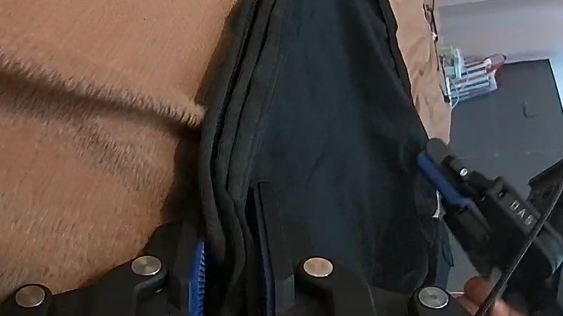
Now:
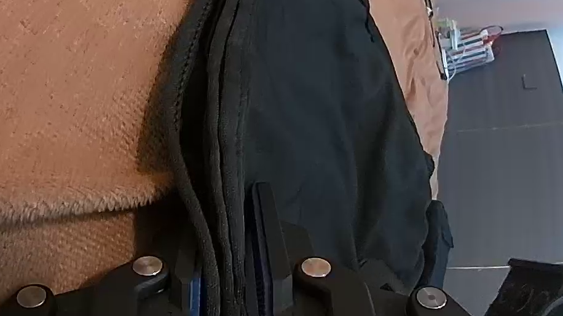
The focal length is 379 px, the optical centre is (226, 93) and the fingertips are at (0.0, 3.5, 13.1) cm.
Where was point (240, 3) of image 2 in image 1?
out of view
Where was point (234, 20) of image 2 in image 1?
out of view
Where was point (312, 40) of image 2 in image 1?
[334, 37]
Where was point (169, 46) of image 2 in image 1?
[231, 14]
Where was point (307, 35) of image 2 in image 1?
[329, 29]
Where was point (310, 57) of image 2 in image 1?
[332, 48]
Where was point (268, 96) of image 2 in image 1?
[295, 78]
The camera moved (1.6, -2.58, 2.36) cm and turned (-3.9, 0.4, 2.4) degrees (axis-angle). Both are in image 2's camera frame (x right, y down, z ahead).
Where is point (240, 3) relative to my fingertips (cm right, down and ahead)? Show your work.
Match in image 1: out of view, so can't triangulate
Estimated depth ~ 13.5 cm
Right of the camera = (x - centre x) * depth / focal length = (240 - 226) * 13.5 / 379 = 0.5 cm
Down from the camera = (y - centre y) * depth / focal length = (3 - 93) * 13.5 / 379 = -3.2 cm
Offset = (right, down, depth) - fingertips = (0.5, -3.2, 13.5) - (0.0, 3.5, 13.1) = (0.5, -6.7, 0.4) cm
Between the fingers? no
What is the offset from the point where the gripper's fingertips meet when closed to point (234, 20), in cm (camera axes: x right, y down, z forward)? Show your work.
Match in image 1: out of view, so can't triangulate
Estimated depth ~ 13.1 cm
Right of the camera = (x - centre x) * depth / focal length = (234 - 226) * 13.1 / 379 = 0.3 cm
Down from the camera = (y - centre y) * depth / focal length = (20 - 93) * 13.1 / 379 = -2.5 cm
Offset = (right, down, depth) - fingertips = (0.3, -2.5, 13.1) - (0.0, 3.5, 13.1) = (0.3, -6.0, 0.0) cm
Between the fingers? no
